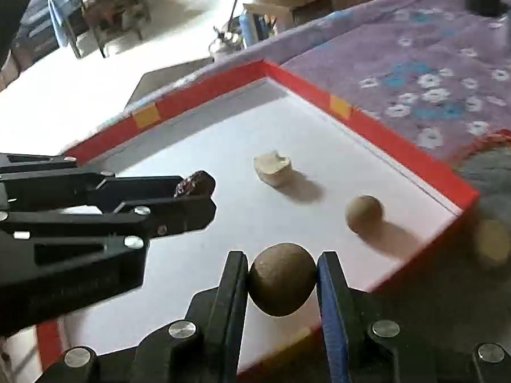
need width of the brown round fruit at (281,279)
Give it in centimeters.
2.3 cm
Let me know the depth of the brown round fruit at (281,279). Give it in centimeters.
11.2 cm
